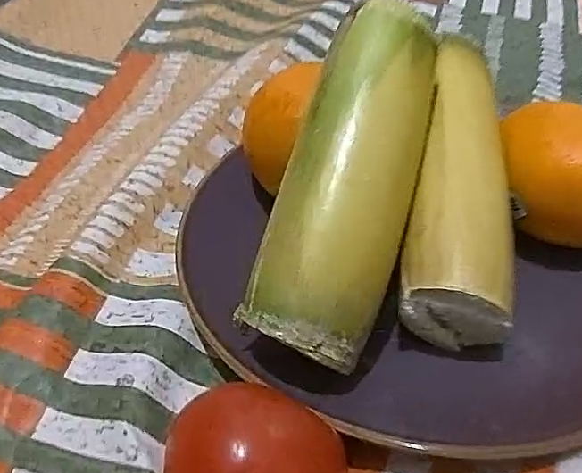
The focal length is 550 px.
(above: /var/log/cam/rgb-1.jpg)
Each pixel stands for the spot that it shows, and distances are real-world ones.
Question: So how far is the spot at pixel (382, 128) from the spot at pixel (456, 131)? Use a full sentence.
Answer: Between the spot at pixel (382, 128) and the spot at pixel (456, 131), the distance is 0.034 metres.

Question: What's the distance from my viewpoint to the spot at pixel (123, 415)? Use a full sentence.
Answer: The camera sees the spot at pixel (123, 415) at a depth of 0.155 metres.

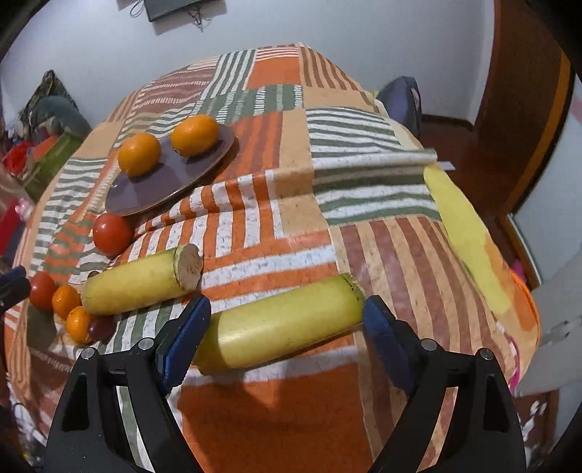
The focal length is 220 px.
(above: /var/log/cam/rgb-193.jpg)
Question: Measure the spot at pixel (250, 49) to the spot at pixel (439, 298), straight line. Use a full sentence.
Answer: The direct distance between the spot at pixel (250, 49) and the spot at pixel (439, 298) works out to 0.746 metres.

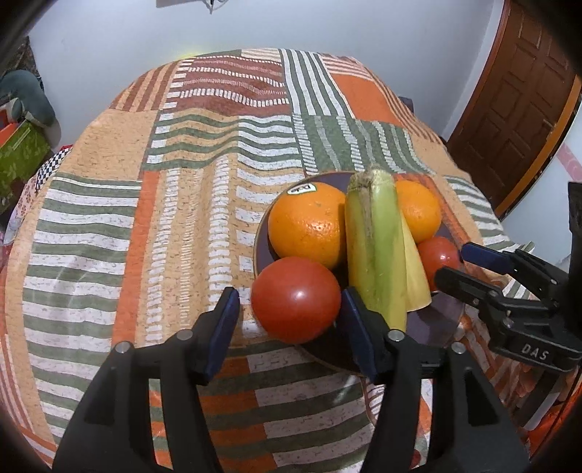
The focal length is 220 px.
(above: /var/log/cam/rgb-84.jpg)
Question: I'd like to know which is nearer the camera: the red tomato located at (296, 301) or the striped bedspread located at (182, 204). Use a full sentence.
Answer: Between the red tomato located at (296, 301) and the striped bedspread located at (182, 204), the one that comes first in depth is the red tomato.

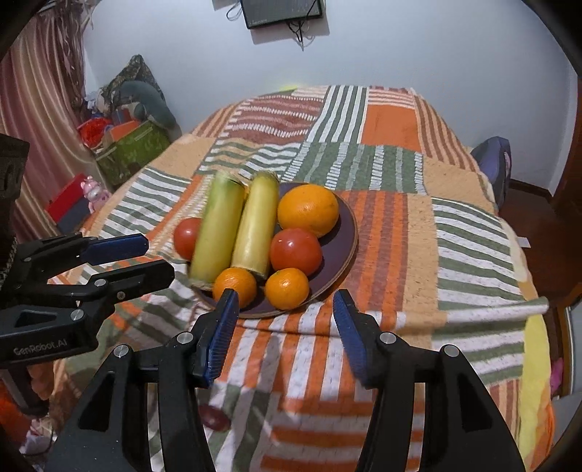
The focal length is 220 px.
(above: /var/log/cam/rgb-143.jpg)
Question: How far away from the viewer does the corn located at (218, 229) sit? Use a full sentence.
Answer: The distance from the camera to the corn located at (218, 229) is 0.201 metres.

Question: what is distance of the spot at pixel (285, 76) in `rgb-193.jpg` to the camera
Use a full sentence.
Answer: The spot at pixel (285, 76) in `rgb-193.jpg` sits 0.393 metres from the camera.

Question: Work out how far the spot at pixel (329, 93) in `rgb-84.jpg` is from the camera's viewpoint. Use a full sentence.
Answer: From where the picture was taken, the spot at pixel (329, 93) in `rgb-84.jpg` is about 0.347 metres away.

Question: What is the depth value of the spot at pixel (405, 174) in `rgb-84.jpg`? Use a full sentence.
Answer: The spot at pixel (405, 174) in `rgb-84.jpg` sits 0.272 metres from the camera.

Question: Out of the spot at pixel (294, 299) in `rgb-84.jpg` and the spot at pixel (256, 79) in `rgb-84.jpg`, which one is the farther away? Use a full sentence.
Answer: Checking the spot at pixel (294, 299) in `rgb-84.jpg` against the spot at pixel (256, 79) in `rgb-84.jpg`, the farther from the camera turns out to be the spot at pixel (256, 79) in `rgb-84.jpg`.

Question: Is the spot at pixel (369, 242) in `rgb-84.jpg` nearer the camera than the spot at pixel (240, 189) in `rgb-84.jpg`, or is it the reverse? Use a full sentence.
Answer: Between the spot at pixel (240, 189) in `rgb-84.jpg` and the spot at pixel (369, 242) in `rgb-84.jpg`, the nearer to the camera turns out to be the spot at pixel (369, 242) in `rgb-84.jpg`.

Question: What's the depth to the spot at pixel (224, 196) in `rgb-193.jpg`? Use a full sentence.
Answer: The range from the camera to the spot at pixel (224, 196) in `rgb-193.jpg` is 0.192 metres.

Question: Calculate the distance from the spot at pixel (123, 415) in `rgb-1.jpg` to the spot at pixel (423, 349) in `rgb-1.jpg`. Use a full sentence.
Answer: distance from the spot at pixel (123, 415) in `rgb-1.jpg` to the spot at pixel (423, 349) in `rgb-1.jpg` is roughly 0.096 metres

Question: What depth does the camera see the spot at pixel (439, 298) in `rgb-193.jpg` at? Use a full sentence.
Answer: The spot at pixel (439, 298) in `rgb-193.jpg` has a depth from the camera of 0.127 metres.

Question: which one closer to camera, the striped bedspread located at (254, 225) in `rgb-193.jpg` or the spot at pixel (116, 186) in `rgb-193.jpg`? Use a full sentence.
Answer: Looking at the striped bedspread located at (254, 225) in `rgb-193.jpg` and the spot at pixel (116, 186) in `rgb-193.jpg`, what sits nearer the lens is the striped bedspread located at (254, 225) in `rgb-193.jpg`.

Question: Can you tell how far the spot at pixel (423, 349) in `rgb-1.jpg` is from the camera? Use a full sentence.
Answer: The spot at pixel (423, 349) in `rgb-1.jpg` has a depth from the camera of 0.168 metres.

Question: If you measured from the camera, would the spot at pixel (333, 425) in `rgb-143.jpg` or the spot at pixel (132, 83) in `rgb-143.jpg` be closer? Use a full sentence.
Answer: Comparing the spot at pixel (333, 425) in `rgb-143.jpg` and the spot at pixel (132, 83) in `rgb-143.jpg`, the smaller distance from the camera belongs to the spot at pixel (333, 425) in `rgb-143.jpg`.

